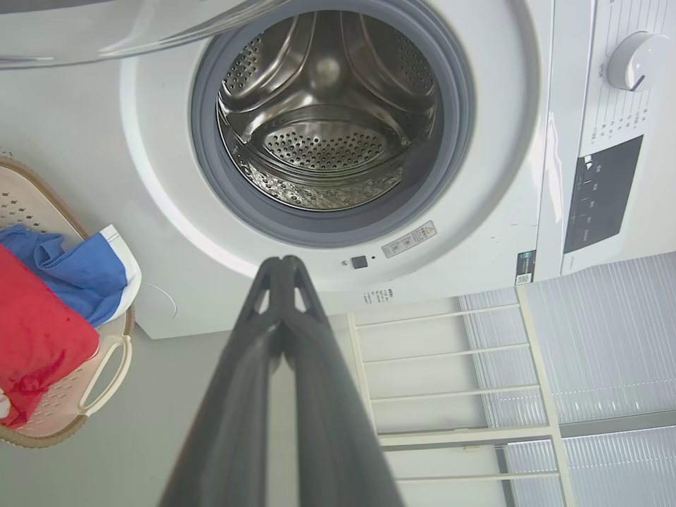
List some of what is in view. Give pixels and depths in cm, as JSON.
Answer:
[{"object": "door", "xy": [60, 29], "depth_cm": 32.4}]

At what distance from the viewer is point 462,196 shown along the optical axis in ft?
1.590

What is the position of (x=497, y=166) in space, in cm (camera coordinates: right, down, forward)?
(19.8, -11.0, 45.3)

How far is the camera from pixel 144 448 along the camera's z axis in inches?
25.24

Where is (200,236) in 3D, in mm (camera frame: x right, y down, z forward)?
(-217, -26, 519)

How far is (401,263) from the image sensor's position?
0.561m

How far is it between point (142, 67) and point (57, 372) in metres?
0.393

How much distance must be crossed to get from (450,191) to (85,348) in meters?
0.524

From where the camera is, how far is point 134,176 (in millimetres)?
438

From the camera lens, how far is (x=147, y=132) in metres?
0.417

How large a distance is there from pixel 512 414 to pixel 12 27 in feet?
5.885

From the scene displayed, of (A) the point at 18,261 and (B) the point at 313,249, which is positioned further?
(B) the point at 313,249

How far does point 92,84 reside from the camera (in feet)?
1.187

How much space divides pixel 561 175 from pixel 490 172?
90 millimetres

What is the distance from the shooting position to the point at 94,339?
41.9cm

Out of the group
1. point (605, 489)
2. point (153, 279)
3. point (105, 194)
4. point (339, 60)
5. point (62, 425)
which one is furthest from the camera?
point (605, 489)

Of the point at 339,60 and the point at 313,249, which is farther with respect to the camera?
the point at 339,60

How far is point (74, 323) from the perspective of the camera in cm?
39.6
